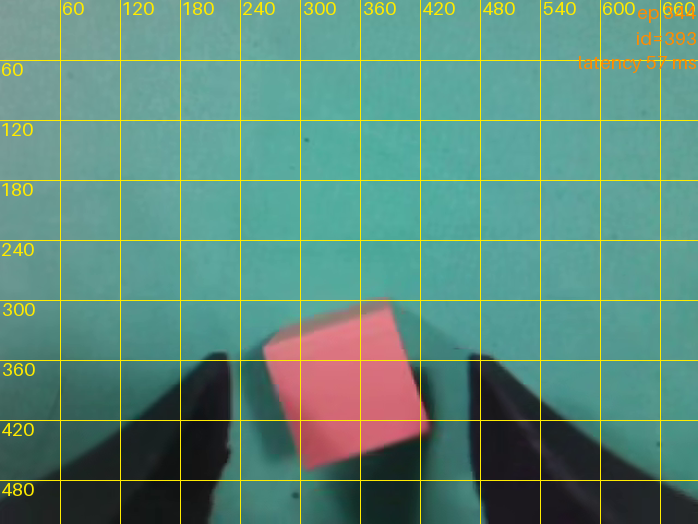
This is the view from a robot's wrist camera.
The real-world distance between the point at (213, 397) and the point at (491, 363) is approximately 5.6 centimeters.
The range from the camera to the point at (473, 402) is 11.0 centimeters.
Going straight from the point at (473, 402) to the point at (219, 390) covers 5.1 centimeters.
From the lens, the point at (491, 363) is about 11.1 centimeters away.
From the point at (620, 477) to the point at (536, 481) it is 1.2 centimeters.
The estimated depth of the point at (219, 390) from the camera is 10.4 centimeters.
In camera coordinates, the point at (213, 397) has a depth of 10.0 centimeters.
